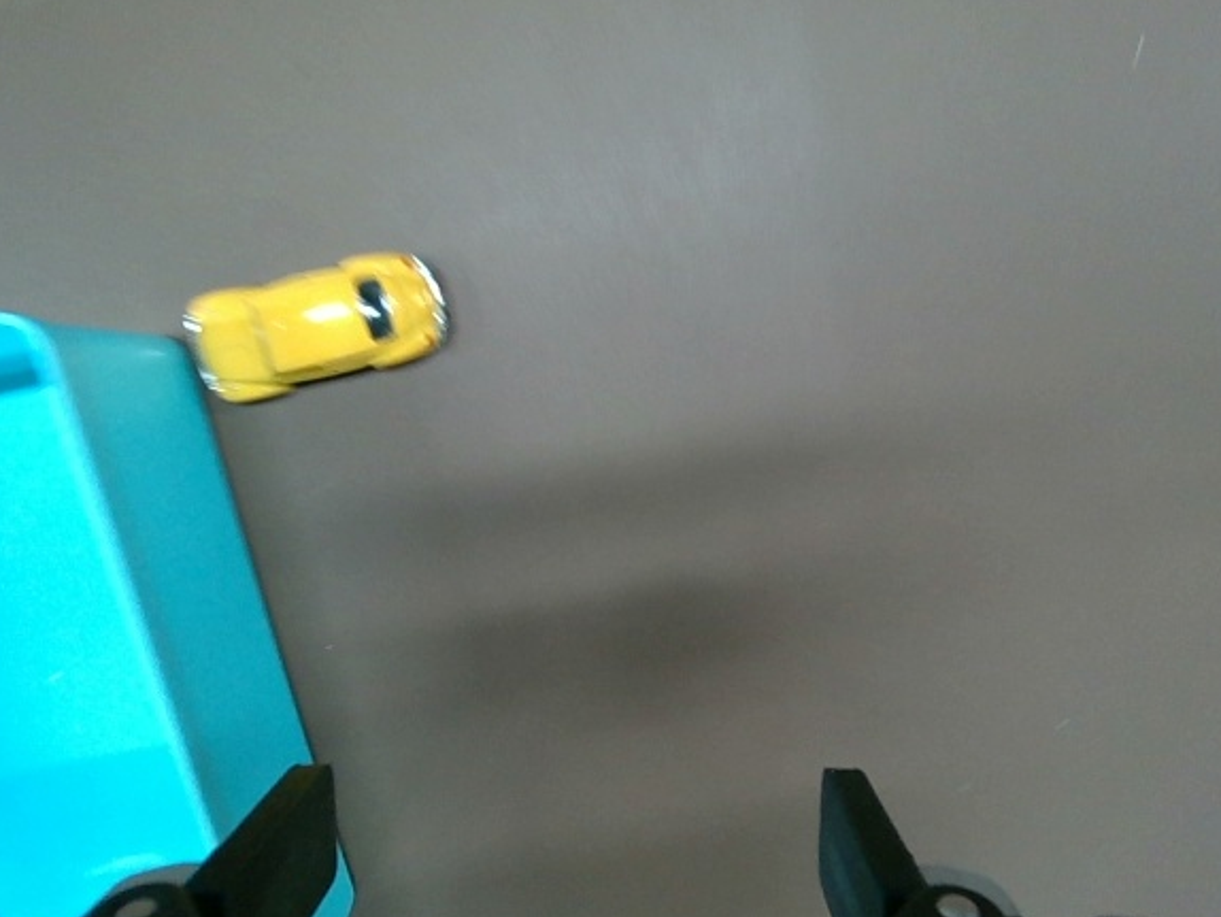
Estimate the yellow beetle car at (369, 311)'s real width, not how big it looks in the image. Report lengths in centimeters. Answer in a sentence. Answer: The real width of the yellow beetle car at (369, 311) is roughly 4.4 centimeters.
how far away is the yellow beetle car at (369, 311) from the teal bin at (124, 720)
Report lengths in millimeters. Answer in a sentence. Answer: The distance from the teal bin at (124, 720) to the yellow beetle car at (369, 311) is 250 millimeters.
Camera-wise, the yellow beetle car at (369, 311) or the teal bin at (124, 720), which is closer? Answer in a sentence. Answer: Between the yellow beetle car at (369, 311) and the teal bin at (124, 720), the one more in the foreground is the yellow beetle car.
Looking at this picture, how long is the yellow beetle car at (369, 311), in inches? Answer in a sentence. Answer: The longest side of the yellow beetle car at (369, 311) is approximately 4.2 inches.
